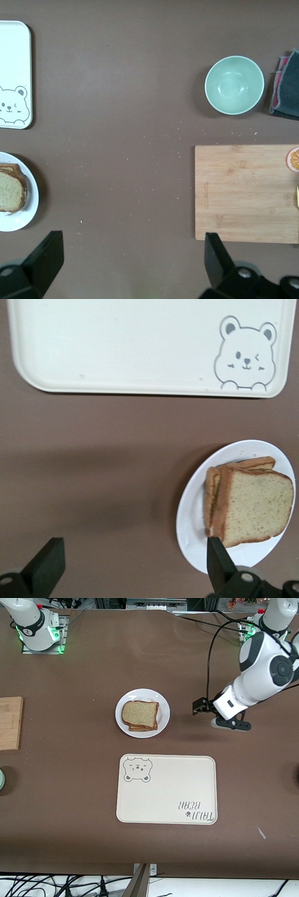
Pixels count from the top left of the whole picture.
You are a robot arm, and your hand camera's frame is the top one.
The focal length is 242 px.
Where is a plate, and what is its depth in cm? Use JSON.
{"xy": [32, 199], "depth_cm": 63.7}
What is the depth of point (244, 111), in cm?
50.6
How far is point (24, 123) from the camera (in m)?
0.64
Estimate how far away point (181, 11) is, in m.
0.54
